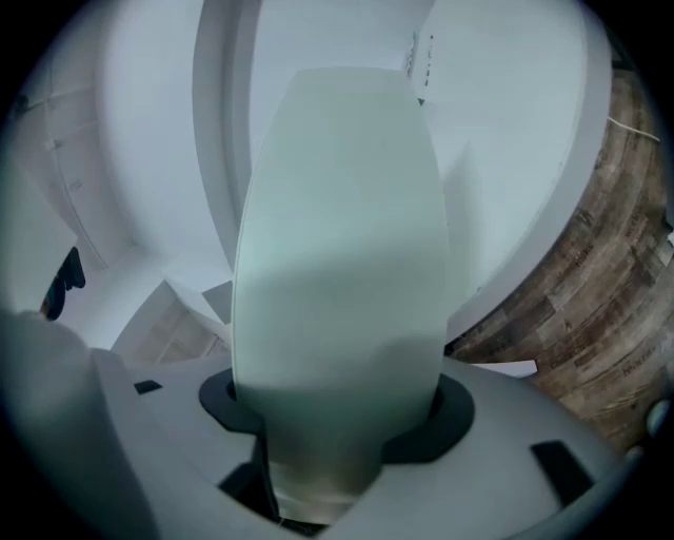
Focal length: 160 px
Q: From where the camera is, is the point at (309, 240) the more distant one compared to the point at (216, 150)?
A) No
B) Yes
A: A) No
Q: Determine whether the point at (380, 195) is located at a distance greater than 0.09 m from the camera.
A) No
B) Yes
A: A) No
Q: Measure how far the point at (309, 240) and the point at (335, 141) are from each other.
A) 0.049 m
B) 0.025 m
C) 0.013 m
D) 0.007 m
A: A) 0.049 m
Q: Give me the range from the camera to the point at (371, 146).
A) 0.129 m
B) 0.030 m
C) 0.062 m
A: C) 0.062 m
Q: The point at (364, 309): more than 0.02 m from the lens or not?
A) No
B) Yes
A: B) Yes
